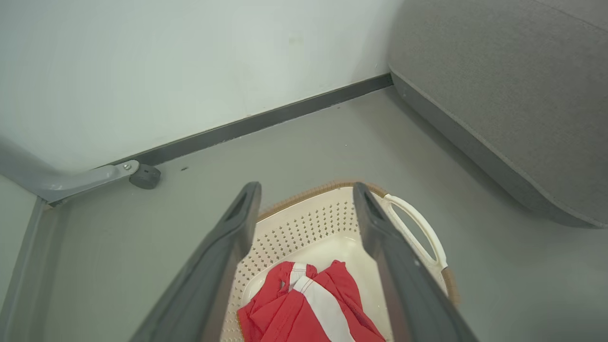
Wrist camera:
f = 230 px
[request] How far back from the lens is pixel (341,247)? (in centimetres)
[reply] approximately 42.8 centimetres
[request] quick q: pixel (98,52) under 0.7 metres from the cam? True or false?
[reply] true
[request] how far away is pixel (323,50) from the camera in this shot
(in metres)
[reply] approximately 0.544 metres
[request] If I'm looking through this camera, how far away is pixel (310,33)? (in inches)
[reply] approximately 19.8 inches
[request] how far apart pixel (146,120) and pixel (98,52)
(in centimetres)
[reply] approximately 14.9 centimetres
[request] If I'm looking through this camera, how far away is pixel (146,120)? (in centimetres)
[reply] approximately 49.3 centimetres
